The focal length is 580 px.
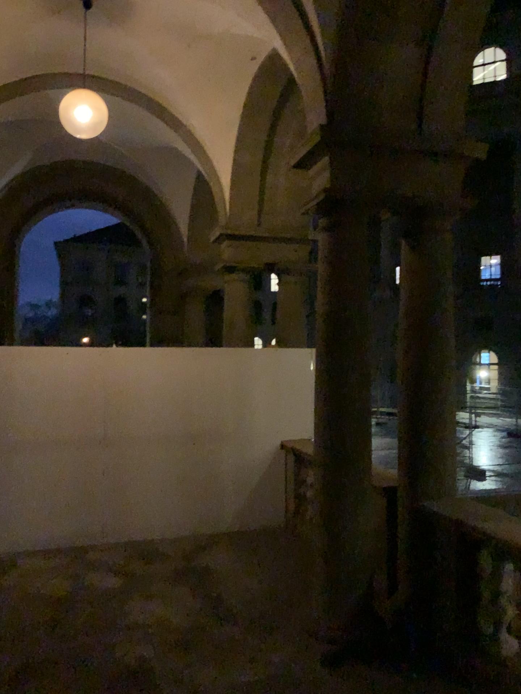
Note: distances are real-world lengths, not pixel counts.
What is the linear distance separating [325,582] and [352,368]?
4.83 ft

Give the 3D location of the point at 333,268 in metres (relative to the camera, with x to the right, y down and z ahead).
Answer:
(0.52, -0.49, 4.03)

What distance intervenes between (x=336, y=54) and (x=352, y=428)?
252 cm

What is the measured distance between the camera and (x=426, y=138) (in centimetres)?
420

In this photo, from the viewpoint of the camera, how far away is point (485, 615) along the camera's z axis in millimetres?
3480

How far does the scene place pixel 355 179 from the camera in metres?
4.03

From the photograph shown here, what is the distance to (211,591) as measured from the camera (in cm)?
478

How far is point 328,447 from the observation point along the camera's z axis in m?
3.97

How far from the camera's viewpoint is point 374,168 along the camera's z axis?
4078mm

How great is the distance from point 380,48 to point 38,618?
188 inches

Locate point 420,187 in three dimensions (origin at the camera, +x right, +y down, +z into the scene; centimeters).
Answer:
(115, -109, 415)

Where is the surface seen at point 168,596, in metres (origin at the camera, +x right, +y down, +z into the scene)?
(-0.74, 2.08, 4.70)

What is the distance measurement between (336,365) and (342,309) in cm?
39

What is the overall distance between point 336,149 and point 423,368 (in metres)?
1.67

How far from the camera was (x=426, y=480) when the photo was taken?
4.10 metres

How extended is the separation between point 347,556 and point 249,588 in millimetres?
1298

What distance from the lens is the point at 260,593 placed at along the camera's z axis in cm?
472

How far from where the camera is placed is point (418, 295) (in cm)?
423
